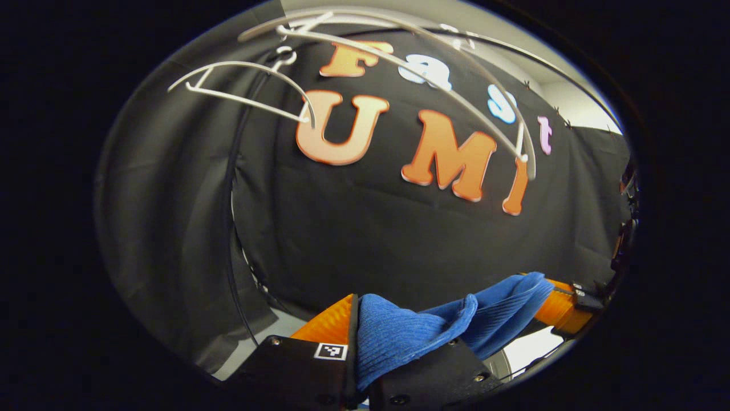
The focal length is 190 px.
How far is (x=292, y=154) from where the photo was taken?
62.8cm

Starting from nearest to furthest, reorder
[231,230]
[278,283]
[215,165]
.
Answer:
1. [215,165]
2. [231,230]
3. [278,283]

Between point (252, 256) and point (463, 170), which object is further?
point (252, 256)

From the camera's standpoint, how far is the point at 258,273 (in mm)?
791

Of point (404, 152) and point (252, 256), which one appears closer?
point (404, 152)

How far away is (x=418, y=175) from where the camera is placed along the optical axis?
1.959ft

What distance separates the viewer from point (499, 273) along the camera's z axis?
0.675 metres

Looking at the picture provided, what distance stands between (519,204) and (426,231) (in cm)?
47.4

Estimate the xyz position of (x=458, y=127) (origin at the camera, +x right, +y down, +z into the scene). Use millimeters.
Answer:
(342, -338, 536)

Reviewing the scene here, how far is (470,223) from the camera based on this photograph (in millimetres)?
629

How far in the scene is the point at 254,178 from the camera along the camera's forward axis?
65.2 centimetres

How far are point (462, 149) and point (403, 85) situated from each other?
0.342m

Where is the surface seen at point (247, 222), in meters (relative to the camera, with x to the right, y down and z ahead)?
(-0.530, 0.071, 0.704)

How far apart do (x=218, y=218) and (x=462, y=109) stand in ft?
3.528

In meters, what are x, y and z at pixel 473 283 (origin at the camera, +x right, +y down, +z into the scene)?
(0.525, 0.410, 0.695)

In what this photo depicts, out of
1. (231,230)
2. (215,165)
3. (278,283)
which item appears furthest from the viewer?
(278,283)

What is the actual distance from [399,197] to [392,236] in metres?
0.163

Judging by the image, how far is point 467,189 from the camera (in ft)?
1.957

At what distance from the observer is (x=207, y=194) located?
0.504 meters

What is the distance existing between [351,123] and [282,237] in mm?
594

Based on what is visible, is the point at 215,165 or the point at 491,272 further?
the point at 491,272

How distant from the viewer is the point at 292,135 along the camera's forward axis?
0.605 meters

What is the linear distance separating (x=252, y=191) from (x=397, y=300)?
0.850 m
